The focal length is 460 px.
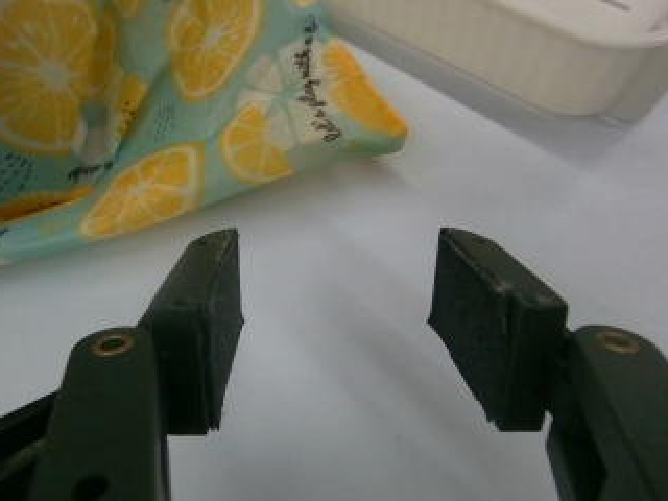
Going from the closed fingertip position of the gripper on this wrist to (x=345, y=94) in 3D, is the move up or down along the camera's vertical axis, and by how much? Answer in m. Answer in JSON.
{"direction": "up", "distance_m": 0.057}

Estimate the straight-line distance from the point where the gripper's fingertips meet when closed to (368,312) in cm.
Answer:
4.2

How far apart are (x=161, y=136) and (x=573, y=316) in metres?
0.156

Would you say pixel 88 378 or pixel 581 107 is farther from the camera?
pixel 581 107

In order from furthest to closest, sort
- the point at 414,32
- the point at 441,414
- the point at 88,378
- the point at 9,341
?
the point at 414,32
the point at 9,341
the point at 441,414
the point at 88,378

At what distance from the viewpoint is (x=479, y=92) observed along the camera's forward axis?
188 mm

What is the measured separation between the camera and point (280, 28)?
15.4 cm

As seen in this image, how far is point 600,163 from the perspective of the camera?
0.555 ft

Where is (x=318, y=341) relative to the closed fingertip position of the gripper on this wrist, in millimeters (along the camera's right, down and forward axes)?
(-9, 23, 35)

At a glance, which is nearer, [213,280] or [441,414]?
[213,280]

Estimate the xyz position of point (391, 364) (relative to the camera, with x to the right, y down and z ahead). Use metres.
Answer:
(0.018, 0.036, 0.143)

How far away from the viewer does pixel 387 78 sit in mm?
195

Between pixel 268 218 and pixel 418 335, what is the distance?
0.227ft

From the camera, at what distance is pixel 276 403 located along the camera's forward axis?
0.460ft

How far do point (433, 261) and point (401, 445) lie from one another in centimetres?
6.0

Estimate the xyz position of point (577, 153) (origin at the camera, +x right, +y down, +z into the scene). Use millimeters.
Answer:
(90, -36, 172)

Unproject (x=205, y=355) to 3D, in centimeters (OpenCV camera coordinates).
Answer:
(-2.1, 1.7, 7.4)

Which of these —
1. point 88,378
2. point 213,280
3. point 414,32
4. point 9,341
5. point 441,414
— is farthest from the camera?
point 414,32

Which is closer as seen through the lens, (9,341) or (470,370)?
(470,370)

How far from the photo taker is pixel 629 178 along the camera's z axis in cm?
16.6

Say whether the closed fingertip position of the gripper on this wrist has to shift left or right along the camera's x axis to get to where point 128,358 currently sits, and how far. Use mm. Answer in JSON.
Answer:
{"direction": "left", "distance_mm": 34}

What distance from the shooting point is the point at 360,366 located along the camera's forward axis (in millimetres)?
143

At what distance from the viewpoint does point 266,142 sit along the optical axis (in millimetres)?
149

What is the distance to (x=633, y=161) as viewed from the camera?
169 mm

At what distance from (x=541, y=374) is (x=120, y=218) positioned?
0.448 feet

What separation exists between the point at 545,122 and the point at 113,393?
177mm

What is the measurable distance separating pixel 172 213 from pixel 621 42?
6.01 inches
